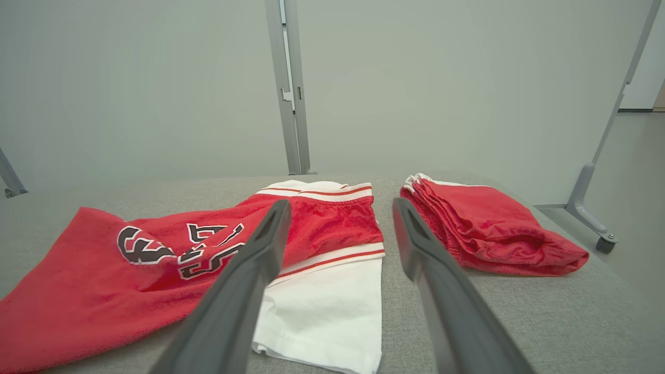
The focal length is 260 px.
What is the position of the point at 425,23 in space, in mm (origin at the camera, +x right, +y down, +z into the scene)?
(253, -434, 668)

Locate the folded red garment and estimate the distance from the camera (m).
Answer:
(483, 229), 0.279 m

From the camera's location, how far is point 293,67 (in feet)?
2.365

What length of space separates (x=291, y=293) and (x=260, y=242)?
0.168 meters

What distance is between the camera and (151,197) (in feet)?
1.459

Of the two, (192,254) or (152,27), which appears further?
(152,27)

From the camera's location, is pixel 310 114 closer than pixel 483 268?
No

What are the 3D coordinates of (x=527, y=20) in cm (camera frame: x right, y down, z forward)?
(53.1, -44.8, 65.8)

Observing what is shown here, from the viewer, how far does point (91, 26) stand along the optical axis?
2.137ft

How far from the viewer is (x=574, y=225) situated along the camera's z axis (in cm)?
91.1

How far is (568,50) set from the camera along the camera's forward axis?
2.252 ft

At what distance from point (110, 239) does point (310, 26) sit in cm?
65.9

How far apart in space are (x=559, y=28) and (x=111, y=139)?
1367 millimetres

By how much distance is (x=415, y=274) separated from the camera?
0.081m

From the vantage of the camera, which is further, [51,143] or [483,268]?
[51,143]

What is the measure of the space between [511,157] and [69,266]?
1.074 metres

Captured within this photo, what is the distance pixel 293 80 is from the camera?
73.6 cm

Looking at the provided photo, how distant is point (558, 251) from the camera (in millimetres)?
253
